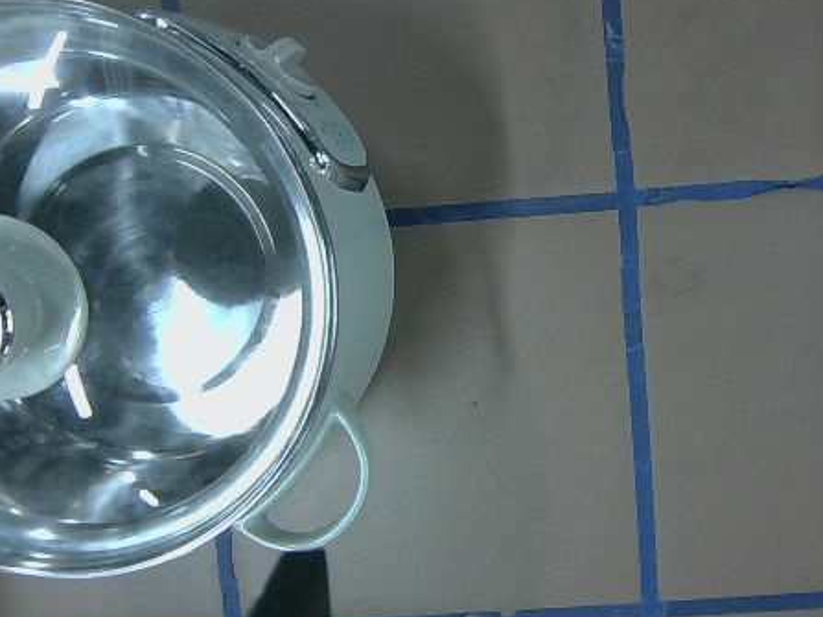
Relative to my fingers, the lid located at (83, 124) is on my left.
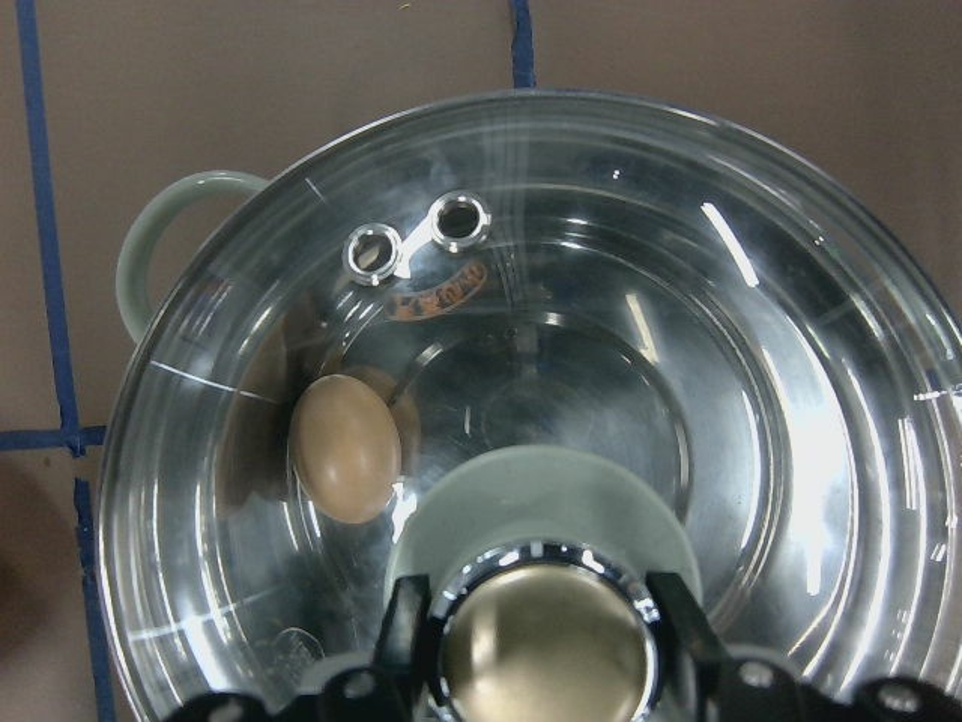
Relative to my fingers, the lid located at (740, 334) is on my right.
